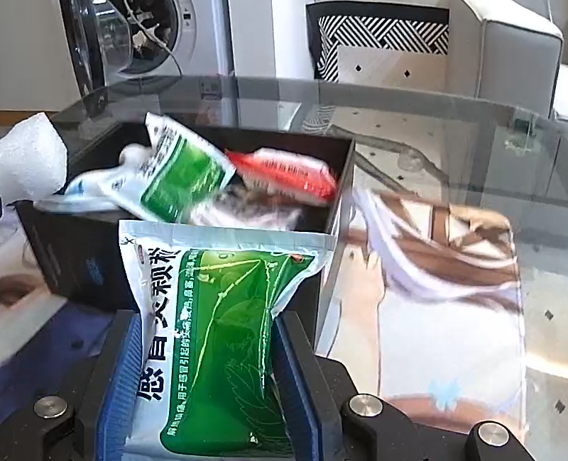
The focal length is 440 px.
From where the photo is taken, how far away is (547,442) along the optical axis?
0.175m

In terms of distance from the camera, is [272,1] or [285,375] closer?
[285,375]

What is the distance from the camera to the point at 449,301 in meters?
0.257

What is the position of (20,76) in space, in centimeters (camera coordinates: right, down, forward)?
(-109.6, -66.1, 152.2)

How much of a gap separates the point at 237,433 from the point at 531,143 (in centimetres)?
51.6

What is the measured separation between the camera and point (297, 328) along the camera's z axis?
0.355 ft

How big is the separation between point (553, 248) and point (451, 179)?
15.3 cm

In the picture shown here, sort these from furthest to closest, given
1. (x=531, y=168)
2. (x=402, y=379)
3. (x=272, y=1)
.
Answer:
(x=272, y=1) > (x=531, y=168) > (x=402, y=379)

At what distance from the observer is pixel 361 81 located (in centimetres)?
162.0

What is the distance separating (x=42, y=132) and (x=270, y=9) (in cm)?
107.1

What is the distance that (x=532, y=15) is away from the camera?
81.9 cm

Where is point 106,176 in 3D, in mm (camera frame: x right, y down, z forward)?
(-109, -34, 253)

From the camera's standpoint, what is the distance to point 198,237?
0.133 meters

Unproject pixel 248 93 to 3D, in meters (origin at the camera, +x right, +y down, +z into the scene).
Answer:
(-0.047, -0.196, 0.603)

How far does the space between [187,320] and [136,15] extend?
4.172 feet

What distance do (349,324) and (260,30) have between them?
1.059m

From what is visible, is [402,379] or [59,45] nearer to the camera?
[402,379]

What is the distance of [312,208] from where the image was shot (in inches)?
9.29

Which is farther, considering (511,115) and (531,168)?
(511,115)

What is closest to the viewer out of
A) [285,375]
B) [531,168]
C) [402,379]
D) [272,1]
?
[285,375]

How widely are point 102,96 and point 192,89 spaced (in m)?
0.140

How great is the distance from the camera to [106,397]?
76mm

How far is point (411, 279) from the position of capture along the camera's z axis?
273 mm
